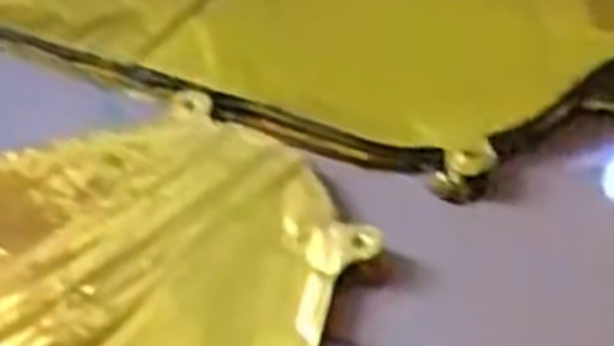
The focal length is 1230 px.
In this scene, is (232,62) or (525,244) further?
(232,62)

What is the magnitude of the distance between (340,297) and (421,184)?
0.06 meters

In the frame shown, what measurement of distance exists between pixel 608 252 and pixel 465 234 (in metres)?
0.05

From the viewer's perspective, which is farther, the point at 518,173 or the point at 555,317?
the point at 518,173

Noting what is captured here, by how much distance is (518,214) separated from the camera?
1.429 feet

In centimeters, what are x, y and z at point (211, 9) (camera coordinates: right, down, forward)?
(-4.2, -7.3, 54.9)

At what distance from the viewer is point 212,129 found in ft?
1.59

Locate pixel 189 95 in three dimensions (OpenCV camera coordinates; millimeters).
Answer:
(-48, -32, 507)

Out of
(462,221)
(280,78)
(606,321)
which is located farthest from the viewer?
(280,78)

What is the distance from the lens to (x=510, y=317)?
403 millimetres

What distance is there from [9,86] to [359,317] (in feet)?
0.71

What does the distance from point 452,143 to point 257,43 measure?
0.11 metres

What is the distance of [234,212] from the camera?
17.70 inches

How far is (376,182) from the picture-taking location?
1.503 ft

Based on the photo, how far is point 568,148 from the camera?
45.4 centimetres

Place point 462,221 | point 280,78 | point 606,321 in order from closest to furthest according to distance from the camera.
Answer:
point 606,321 → point 462,221 → point 280,78

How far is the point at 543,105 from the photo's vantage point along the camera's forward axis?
469 millimetres

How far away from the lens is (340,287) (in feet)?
1.37

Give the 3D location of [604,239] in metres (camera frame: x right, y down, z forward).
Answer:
(0.103, 0.023, 0.418)

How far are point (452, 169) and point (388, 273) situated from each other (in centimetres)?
5.0

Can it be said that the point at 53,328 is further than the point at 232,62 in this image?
No

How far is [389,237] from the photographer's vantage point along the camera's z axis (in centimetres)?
43.5

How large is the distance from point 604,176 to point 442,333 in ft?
0.29
